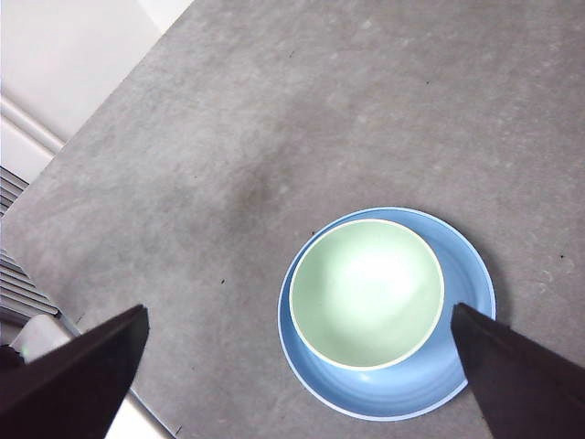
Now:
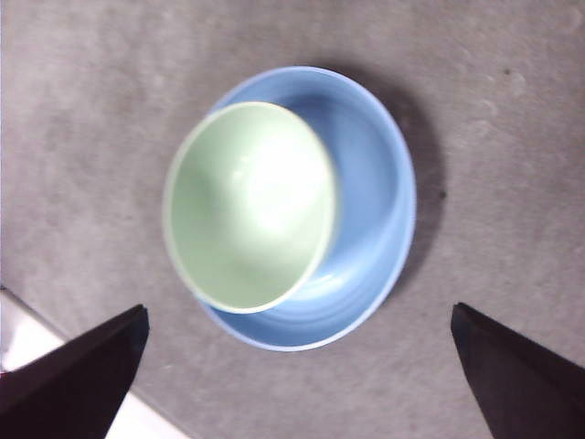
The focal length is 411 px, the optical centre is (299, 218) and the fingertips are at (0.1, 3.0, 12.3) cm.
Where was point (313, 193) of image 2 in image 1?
[410, 296]
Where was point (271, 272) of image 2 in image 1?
[361, 348]
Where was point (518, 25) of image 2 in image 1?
[571, 230]
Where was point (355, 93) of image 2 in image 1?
[454, 238]
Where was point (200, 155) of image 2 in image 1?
[324, 246]
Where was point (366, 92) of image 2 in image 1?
[464, 239]
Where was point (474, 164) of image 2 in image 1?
[534, 311]
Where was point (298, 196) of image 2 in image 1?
[392, 297]
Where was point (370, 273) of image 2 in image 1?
[444, 374]
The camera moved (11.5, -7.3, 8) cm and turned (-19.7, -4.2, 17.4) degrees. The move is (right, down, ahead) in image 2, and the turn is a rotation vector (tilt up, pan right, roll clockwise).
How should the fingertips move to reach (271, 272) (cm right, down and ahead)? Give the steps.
Same point in image 1: (361, 348)
Lens distortion: small
Without the rotation = (361, 348) rotated by (19.7, 4.2, -17.4) degrees = (403, 177)
Disparity in x = 403 - 271 = 132 px
Pixels from centre = 403 - 299 = 104 px
Depth = (focal length * move right - pixels from centre * move ahead) / disparity = (411 * 11.5 - 104 * 8) / 132 = (4726.5 - 832) / 132 = 3894.5 / 132 = 29.5 cm
Right of the camera = (x - centre x) * depth / focal length = (271 - 299) * 29.5 / 411 = -2.0 cm
Down from the camera = (y - centre y) * depth / focal length = (272 - 218) * 29.5 / 411 = 3.9 cm
From the fingertips = (right, down, depth) - fingertips = (-2.0, 3.9, 29.5) - (0.1, 3.0, 12.3) = (-2.1, 0.9, 17.2) cm
If I closed now, would that point be between the fingertips? no
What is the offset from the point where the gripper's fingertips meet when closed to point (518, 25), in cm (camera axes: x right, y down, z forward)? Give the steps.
Same point in image 1: (571, 230)
Lens distortion: small
Without the rotation = (571, 230) rotated by (19.7, 4.2, -17.4) degrees = (611, -20)
Disparity in x = 611 - 518 = 93 px
Pixels from centre = 611 - 299 = 312 px
Depth = (focal length * move right - pixels from centre * move ahead) / disparity = (411 * 11.5 - 312 * 8) / 93 = (4726.5 - 2496) / 93 = 2230.5 / 93 = 24.0 cm
Right of the camera = (x - centre x) * depth / focal length = (518 - 299) * 24.0 / 411 = 12.8 cm
Down from the camera = (y - centre y) * depth / focal length = (25 - 218) * 24.0 / 411 = -11.3 cm
From the fingertips = (right, down, depth) - fingertips = (12.8, -11.3, 24.0) - (0.1, 3.0, 12.3) = (12.7, -14.3, 11.7) cm
If I closed now, would that point be between the fingertips? no
